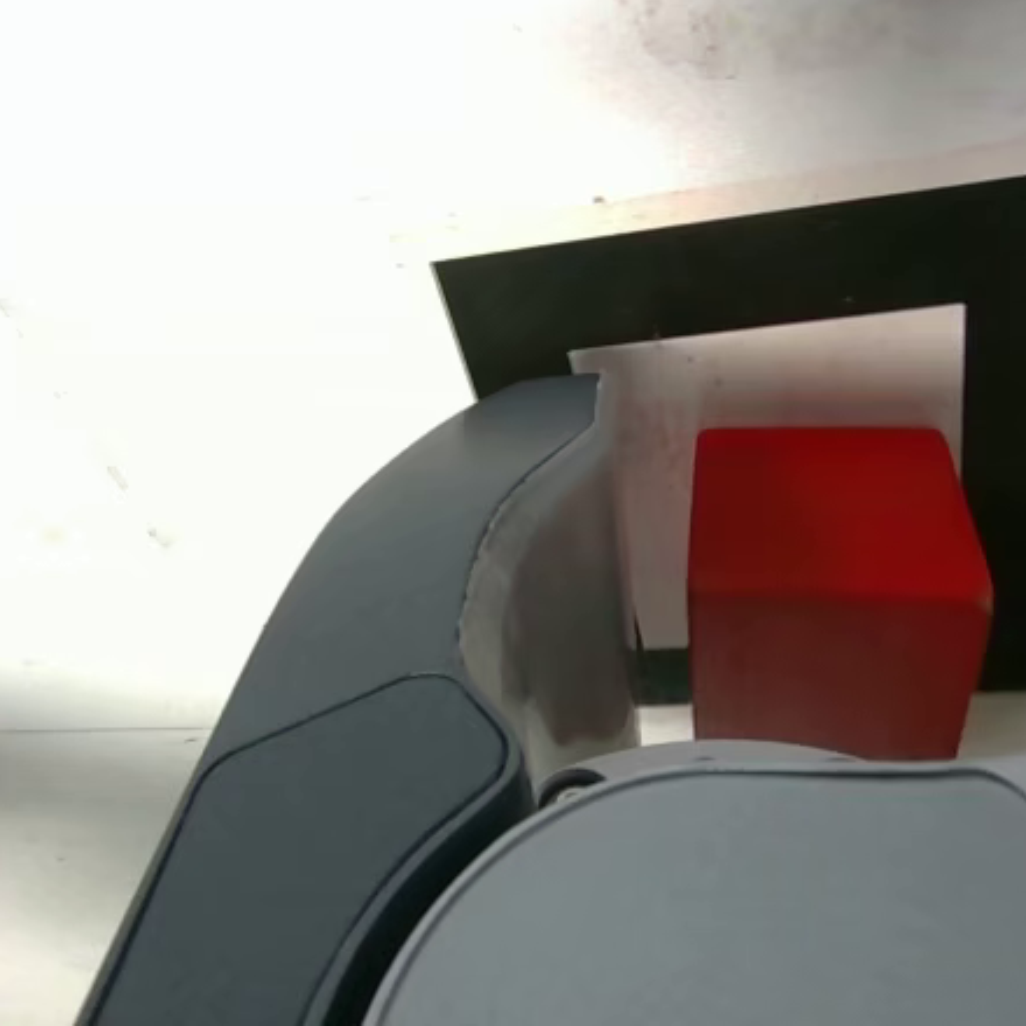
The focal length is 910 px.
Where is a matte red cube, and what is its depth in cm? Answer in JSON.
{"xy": [838, 584], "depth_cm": 12.3}
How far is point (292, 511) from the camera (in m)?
0.18
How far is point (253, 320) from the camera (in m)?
0.15
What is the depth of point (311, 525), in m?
0.18
